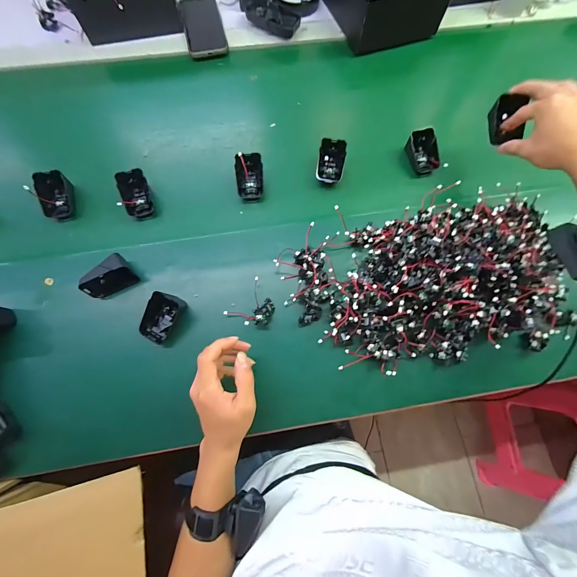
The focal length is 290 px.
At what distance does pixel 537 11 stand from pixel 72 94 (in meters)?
1.01

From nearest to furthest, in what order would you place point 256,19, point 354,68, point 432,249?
point 432,249, point 256,19, point 354,68

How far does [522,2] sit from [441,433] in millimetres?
1223

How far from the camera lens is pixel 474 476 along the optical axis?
103.8cm

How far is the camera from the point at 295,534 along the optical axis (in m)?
0.34

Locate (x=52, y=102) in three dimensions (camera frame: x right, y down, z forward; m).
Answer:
(-0.493, -0.388, 0.600)

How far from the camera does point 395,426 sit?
41.50 inches

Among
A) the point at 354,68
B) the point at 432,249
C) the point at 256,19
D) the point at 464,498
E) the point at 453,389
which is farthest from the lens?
the point at 464,498

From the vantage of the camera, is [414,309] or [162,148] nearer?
[414,309]

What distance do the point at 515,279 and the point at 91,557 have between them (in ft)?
2.22

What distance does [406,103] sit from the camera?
0.74m

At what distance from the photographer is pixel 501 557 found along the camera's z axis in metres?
0.19

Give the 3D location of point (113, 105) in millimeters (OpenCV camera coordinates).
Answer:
(-416, -436, 683)

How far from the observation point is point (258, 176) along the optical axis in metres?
0.47

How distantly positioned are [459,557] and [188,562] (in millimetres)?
320

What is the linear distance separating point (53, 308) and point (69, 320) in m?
0.03

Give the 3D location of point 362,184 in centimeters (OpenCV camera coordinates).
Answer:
(22.2, -31.2, 86.5)

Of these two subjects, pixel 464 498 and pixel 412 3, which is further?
pixel 464 498

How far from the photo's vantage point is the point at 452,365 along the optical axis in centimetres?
41.4

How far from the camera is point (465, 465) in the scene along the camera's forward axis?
1046mm

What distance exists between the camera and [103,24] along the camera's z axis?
50.4 cm

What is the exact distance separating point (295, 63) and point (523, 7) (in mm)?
480
